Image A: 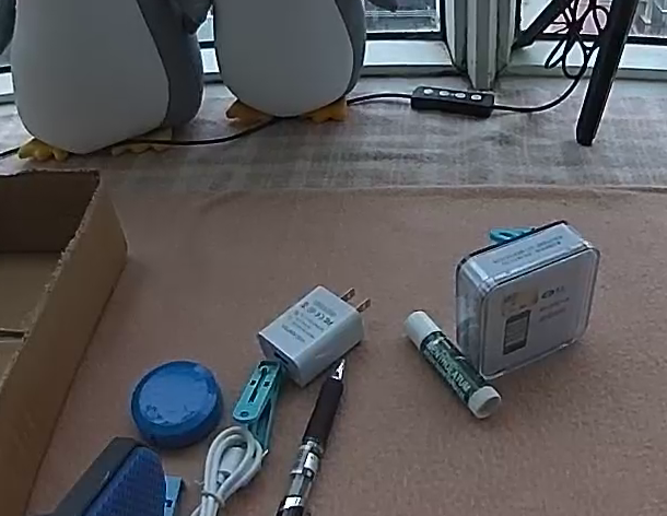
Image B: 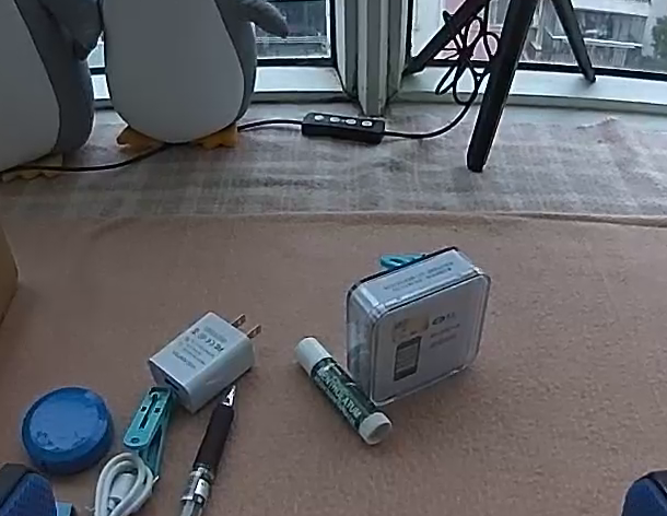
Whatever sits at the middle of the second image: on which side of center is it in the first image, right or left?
right
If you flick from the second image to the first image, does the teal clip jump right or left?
right
